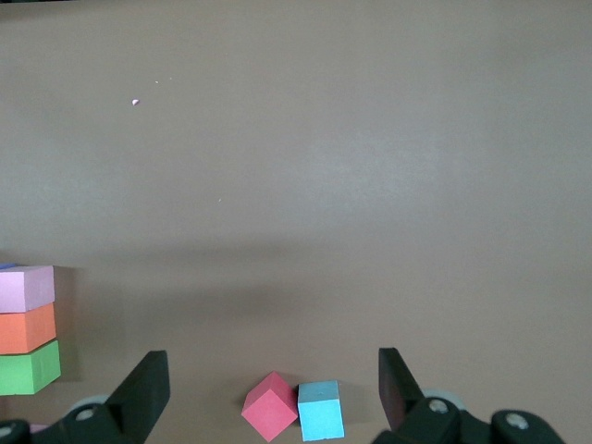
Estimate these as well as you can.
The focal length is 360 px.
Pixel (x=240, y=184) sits 0.557 meters from the camera.
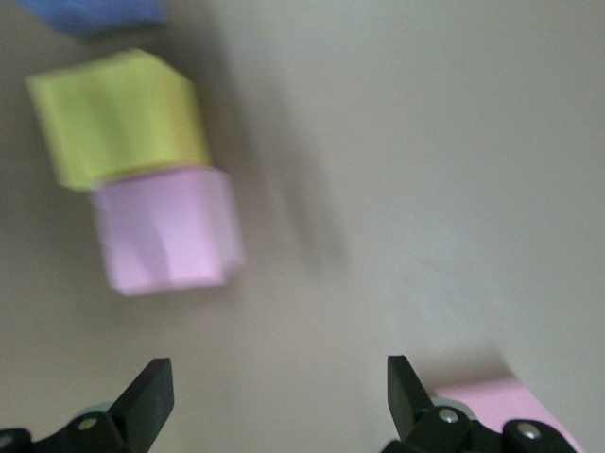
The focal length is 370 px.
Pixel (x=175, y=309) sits 0.263 meters from the camera.
